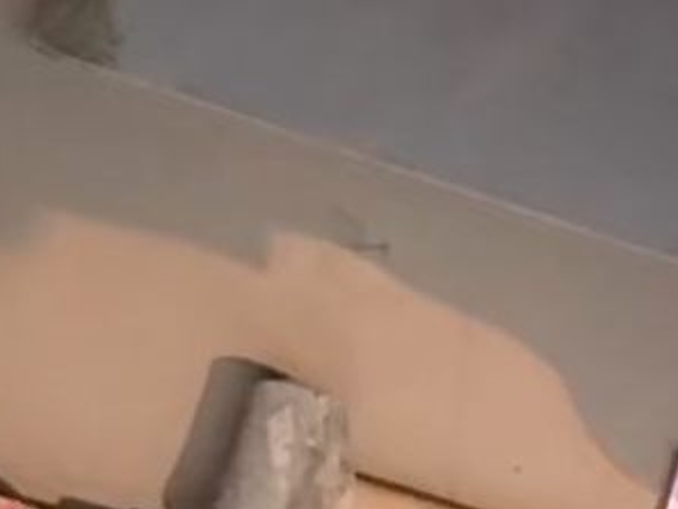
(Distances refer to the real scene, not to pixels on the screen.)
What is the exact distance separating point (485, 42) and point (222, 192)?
208mm

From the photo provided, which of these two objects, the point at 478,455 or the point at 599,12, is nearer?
the point at 478,455

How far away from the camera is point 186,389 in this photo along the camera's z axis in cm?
97.8

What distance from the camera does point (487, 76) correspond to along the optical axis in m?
1.02

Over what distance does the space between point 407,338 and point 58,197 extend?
24.5cm

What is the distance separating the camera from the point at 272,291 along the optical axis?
0.99 metres

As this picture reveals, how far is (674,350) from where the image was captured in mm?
963

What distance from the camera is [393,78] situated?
1.01 meters

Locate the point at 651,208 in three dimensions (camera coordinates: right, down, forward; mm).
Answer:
(207, -30, 993)

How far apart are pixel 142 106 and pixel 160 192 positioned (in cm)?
5.9

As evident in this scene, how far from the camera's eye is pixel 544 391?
96.1cm

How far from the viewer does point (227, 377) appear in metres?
0.97

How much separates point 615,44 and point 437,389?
27.5cm

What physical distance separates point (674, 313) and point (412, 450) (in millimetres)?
190

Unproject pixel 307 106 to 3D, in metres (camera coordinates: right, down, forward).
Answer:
(-0.021, -0.098, 0.997)

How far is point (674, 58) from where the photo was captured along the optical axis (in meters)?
1.04

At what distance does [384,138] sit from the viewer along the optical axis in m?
0.99

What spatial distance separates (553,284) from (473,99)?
0.452ft

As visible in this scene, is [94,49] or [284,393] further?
[94,49]

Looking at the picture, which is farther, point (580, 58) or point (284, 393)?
point (580, 58)

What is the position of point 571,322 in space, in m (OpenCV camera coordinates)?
(0.150, 0.044, 0.970)
